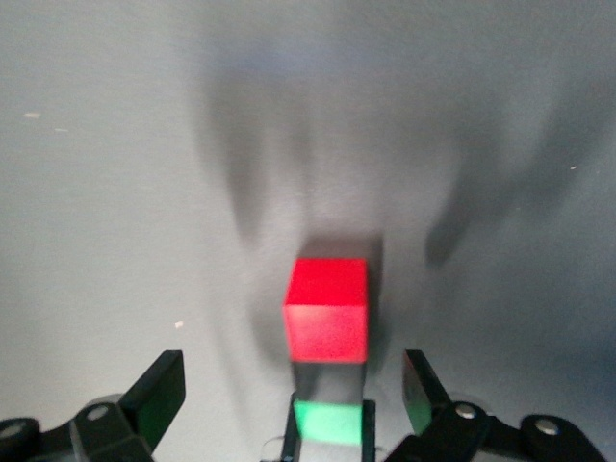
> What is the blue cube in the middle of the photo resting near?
There's no blue cube; it's red.
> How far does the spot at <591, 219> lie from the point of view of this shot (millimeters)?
In this image, the depth of the spot at <591, 219> is roughly 159 mm.
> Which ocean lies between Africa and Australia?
The Indian Ocean lies between Africa and Australia.
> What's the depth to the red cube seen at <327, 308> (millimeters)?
From where the picture was taken, the red cube seen at <327, 308> is about 146 mm away.
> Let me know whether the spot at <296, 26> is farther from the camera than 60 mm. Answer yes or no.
Yes.
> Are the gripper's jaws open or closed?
Open, with a wide gap.
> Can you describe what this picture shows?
A robot gripper's two black fingers reach in from the lower left and lower right over a plain grey surface. Between and just beyond them is a bright red block, with a green patch below it at the bottom of the view. Soft, dark shadows stretch across the surface behind the block.
